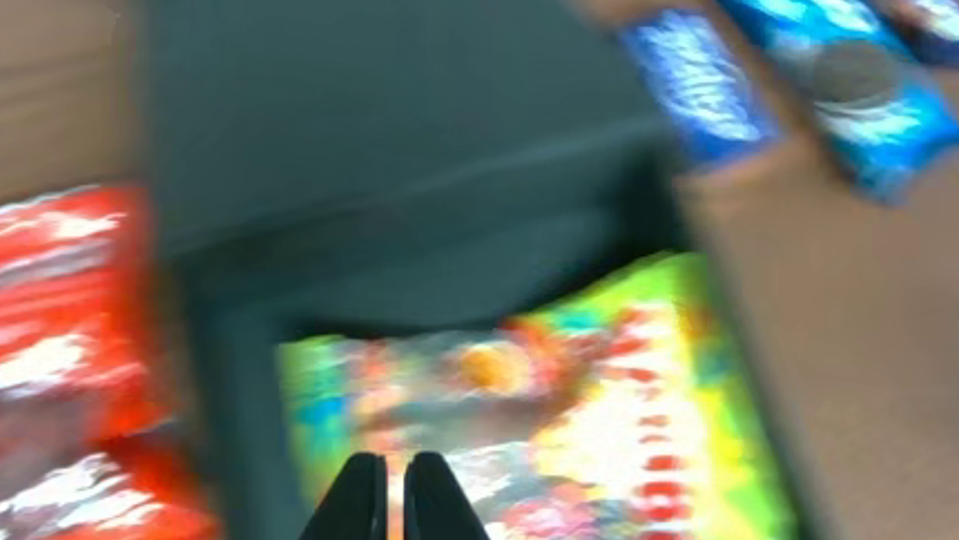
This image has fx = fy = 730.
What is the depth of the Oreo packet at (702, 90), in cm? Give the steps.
Physical size ≈ 7.9 cm
Endpoints: (656, 15), (743, 157)
Size in the image = √((743 − 656)² + (157 − 15)²) = 167 px
Depth = focal length × physical size / size in the image = 730 × 7.9 / 167 = 34.5 cm
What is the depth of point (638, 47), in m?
0.342
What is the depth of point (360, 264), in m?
0.310
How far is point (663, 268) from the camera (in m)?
0.287
